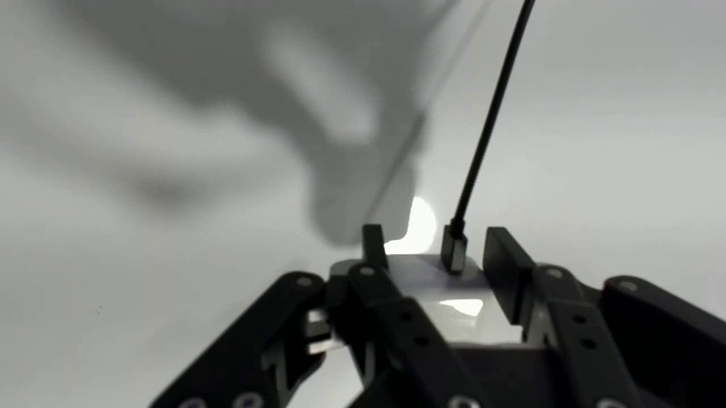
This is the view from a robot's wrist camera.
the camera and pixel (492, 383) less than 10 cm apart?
Yes.
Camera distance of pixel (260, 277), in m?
0.211
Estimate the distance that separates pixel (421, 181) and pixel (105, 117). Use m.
0.139
